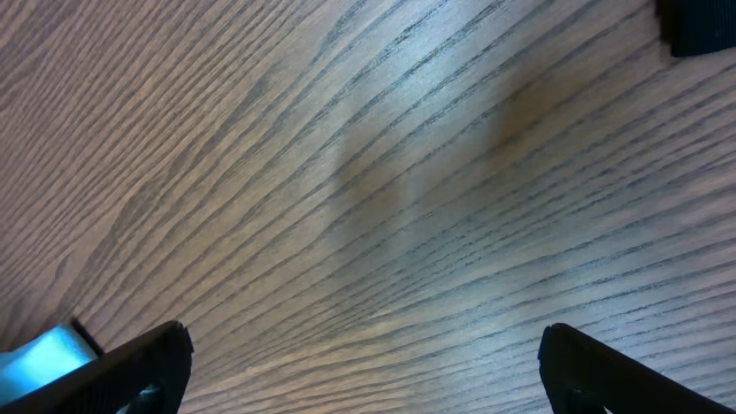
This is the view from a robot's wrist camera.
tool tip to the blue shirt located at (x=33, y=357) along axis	4.7 in
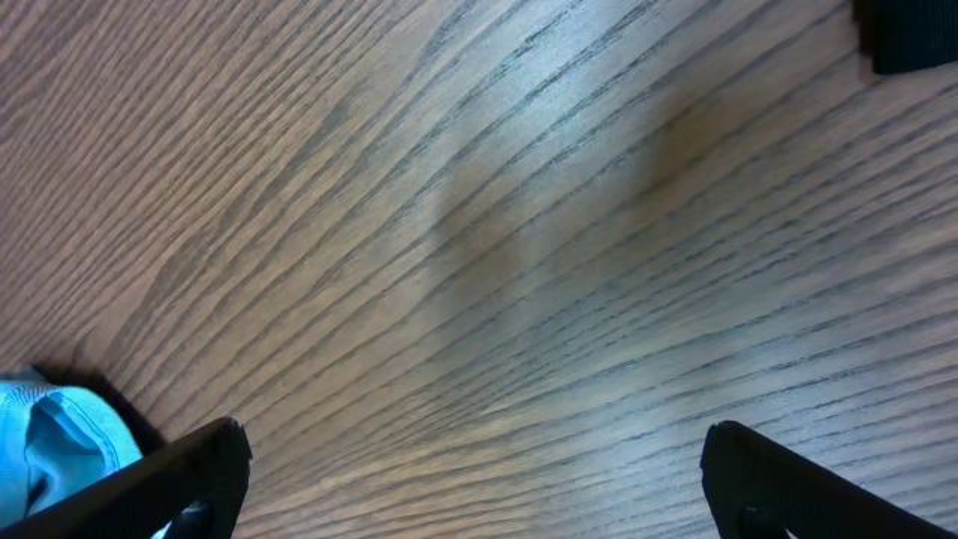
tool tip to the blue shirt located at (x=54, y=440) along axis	4.3 in
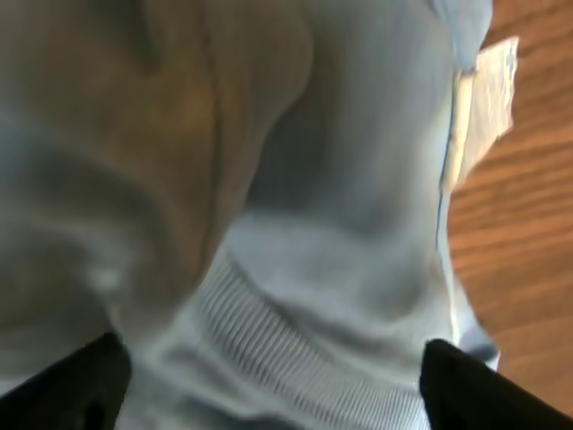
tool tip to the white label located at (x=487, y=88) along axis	2.0 in
